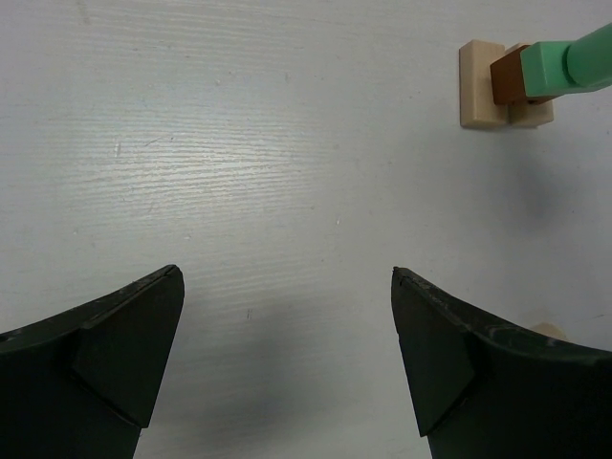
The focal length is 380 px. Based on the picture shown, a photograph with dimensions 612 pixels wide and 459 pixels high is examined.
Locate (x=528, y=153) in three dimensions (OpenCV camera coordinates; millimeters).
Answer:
(184, -64, 298)

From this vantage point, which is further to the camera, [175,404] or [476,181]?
[476,181]

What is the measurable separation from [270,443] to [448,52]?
11.80 inches

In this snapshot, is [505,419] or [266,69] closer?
[505,419]

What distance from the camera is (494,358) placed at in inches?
2.72

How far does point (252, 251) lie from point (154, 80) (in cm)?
11.6

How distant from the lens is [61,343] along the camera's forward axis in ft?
0.244

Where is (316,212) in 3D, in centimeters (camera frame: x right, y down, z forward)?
(1.2, -1.3, 24.5)

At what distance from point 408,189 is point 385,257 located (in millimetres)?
51

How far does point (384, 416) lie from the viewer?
256 millimetres

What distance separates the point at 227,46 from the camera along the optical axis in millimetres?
230

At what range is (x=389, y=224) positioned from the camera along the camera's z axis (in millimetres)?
260

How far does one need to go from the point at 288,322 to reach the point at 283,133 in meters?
0.120

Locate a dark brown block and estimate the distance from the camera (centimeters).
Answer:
(509, 78), 25.4 centimeters

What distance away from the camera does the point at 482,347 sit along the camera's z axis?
0.244 feet

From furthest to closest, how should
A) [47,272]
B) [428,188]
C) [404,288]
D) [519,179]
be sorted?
[519,179], [428,188], [47,272], [404,288]

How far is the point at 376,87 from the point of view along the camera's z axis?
0.259 meters

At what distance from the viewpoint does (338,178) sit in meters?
0.250

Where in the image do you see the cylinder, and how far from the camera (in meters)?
[592,59], 0.213 meters
